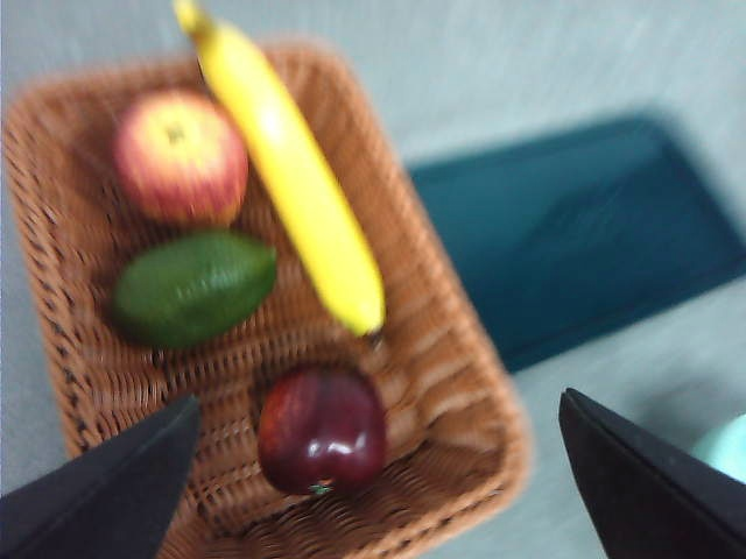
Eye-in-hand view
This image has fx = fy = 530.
Would turning the camera to the right make the red-yellow apple drift toward the edge of the frame?
=> yes
If this photo were flipped left-to-right, would the green fruit @ x=192, y=289 appear to the right or left of the plum?
=> right
In a horizontally flipped copy of this photo, which side of the red-yellow apple would the plum be on: right or left?
=> left
If the banana were slid right in the camera's view with the gripper held still, would the two get closer?
=> yes
If the green fruit @ x=192, y=289 were knocked straight sideways toward the farther of the photo's left and right edges, which edge would it head for, left or right?
=> right
